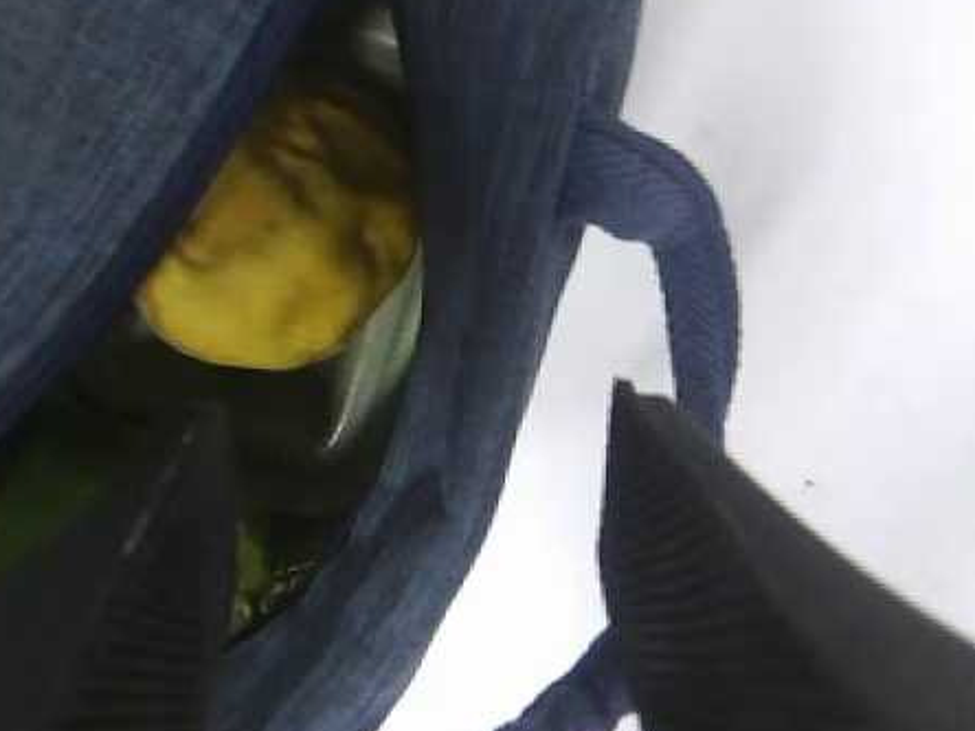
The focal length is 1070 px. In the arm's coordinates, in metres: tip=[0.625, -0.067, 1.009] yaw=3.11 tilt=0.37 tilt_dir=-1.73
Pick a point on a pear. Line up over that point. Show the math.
Pear: at (286, 257)
Where the gripper would land: (375, 293)
Error right in the picture ≈ -0.021 m
Error up in the picture ≈ 0.018 m
Picture right, in the arm's axes = (cos(yaw), sin(yaw)) = (cos(3.11), sin(3.11)) = (-1.000, 0.032)
Picture up, in the arm's axes = (-sin(yaw), cos(yaw)) = (-0.032, -1.000)
Move = error right × picture right + error up × picture up = -0.021 × (-1.000, 0.032) + 0.018 × (-0.032, -1.000) = (0.020, -0.019) m
New position = tip + move = (0.625, -0.067) + (0.020, -0.019) = (0.645, -0.086) m
Length of the move = √(0.020² + (-0.019)²) = 0.028 m
Lined up to begin with (within 0.02 m)? 0.028 ≥ 0.02, so no
